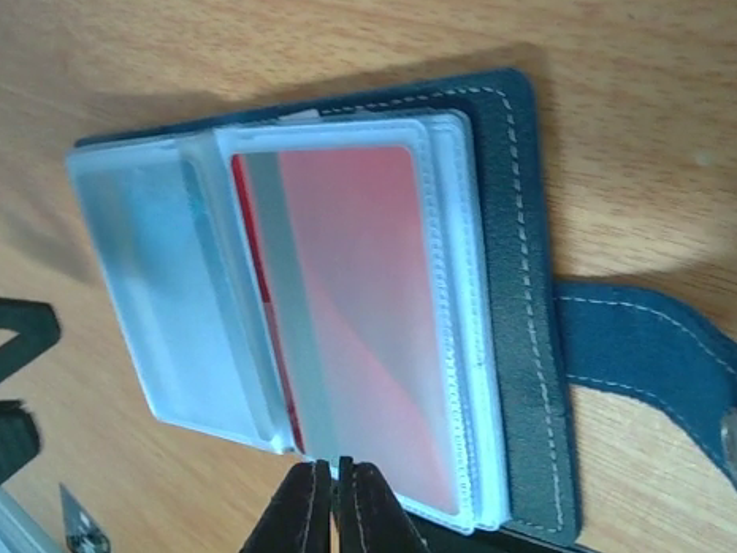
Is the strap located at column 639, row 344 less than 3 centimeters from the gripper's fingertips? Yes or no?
No.
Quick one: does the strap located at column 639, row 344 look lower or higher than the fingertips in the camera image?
Higher.
